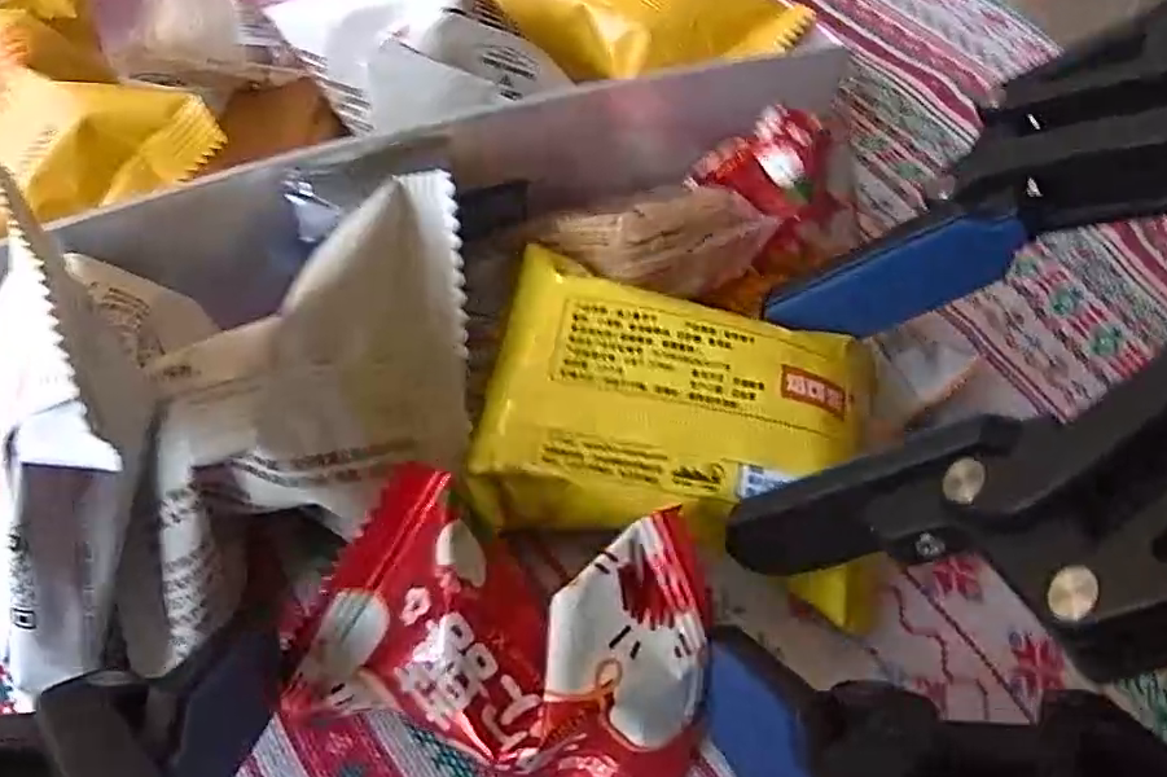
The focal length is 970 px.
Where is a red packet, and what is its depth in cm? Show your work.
Position in the image: (586, 683)
Opposite edges: (318, 594), (704, 663)
Size in pixels = √((704 − 318)² + (663 − 594)²) = 392 px
Actual size ≈ 5.9 cm
Depth = focal length × actual size / size in pixels = 970 × 5.9 / 392 = 14.6 cm
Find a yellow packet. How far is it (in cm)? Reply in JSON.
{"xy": [608, 4], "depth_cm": 24.3}
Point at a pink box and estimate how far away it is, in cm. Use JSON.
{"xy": [219, 238], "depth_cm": 18.3}
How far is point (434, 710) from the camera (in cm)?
13.7
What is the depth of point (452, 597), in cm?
13.9
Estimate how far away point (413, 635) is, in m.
0.138
